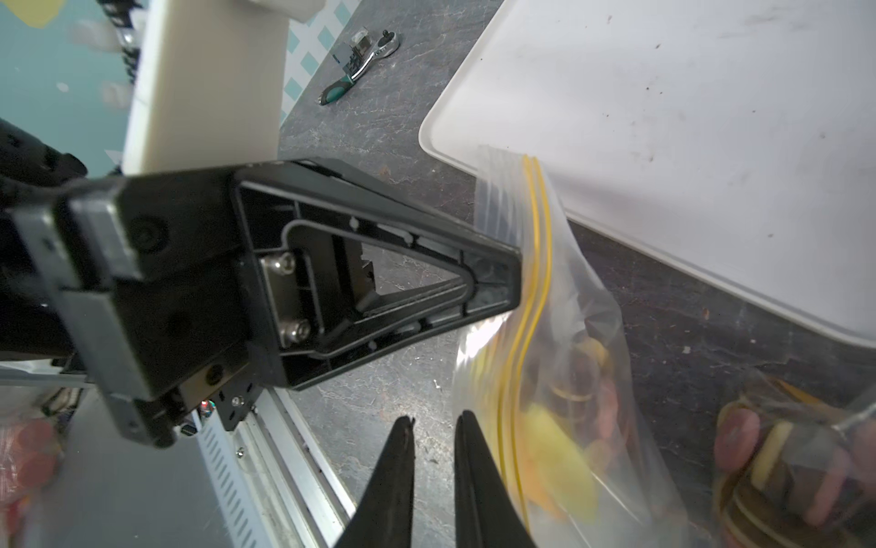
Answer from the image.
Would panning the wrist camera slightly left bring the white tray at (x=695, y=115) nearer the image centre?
no
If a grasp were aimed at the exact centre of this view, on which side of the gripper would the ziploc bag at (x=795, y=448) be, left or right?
right
